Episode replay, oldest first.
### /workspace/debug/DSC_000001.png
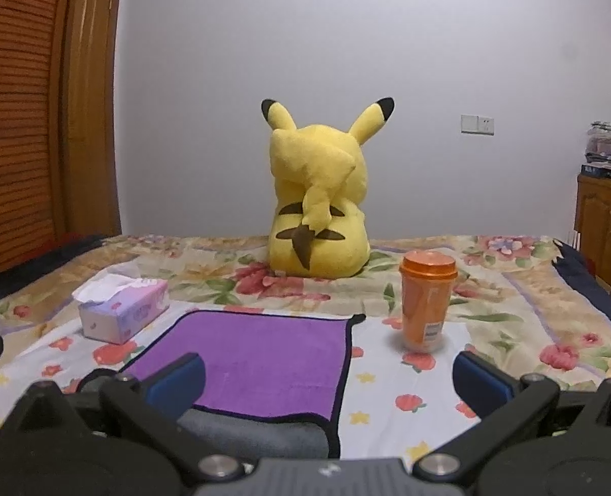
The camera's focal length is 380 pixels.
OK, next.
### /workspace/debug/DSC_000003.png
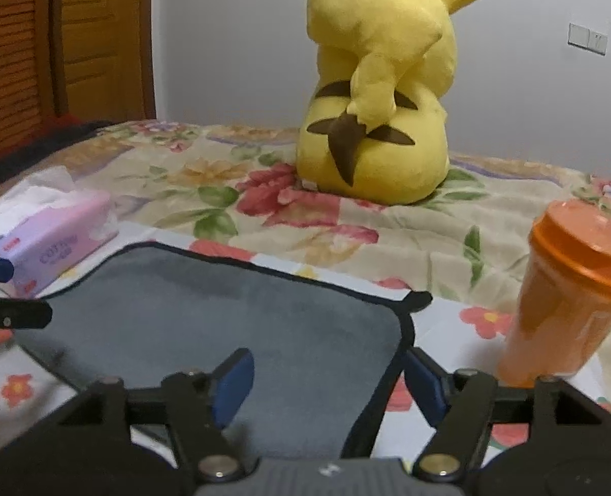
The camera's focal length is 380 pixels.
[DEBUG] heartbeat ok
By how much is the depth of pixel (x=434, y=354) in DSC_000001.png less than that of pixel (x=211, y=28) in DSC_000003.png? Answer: 100.9 centimeters
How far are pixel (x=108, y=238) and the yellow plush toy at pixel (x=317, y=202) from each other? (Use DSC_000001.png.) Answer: 76.0 centimeters
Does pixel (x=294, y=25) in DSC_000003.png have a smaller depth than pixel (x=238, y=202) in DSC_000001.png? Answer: yes
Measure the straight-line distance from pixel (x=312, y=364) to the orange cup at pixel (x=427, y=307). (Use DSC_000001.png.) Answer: 17.2 centimeters
